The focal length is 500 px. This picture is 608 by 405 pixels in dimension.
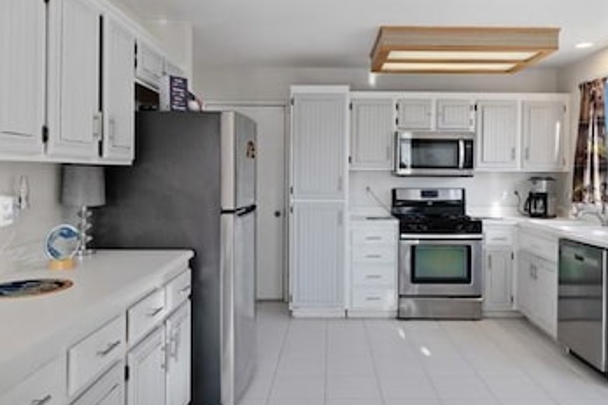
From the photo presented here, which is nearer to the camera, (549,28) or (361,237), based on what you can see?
(549,28)

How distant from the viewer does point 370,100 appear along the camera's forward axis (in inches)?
192

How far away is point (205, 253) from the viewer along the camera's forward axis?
2.87 m

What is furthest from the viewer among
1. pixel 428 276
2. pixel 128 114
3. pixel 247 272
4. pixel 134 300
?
pixel 428 276

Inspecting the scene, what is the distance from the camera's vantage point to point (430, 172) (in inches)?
194

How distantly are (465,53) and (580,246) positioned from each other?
1.69 metres

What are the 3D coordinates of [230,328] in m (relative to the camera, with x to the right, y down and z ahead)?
(-0.41, 0.71, 2.94)

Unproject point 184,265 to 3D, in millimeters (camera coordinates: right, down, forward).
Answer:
(-628, 329, 2753)

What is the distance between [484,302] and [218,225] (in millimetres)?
3053

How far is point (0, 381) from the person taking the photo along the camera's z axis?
124cm

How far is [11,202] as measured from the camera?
7.51 ft

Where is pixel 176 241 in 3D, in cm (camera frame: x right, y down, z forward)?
(-71, 21, 288)

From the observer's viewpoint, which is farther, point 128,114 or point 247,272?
point 247,272

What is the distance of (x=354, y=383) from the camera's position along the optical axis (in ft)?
11.0

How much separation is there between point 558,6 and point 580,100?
5.68 feet

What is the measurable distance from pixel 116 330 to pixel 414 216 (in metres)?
3.58

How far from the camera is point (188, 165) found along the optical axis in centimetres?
285

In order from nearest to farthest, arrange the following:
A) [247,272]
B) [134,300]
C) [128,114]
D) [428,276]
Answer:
[134,300], [128,114], [247,272], [428,276]

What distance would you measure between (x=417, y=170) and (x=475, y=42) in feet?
5.00

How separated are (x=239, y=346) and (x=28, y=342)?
5.86 ft

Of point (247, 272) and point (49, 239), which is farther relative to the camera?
point (247, 272)

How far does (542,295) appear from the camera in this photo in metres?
4.17

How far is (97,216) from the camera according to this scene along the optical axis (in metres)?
2.90
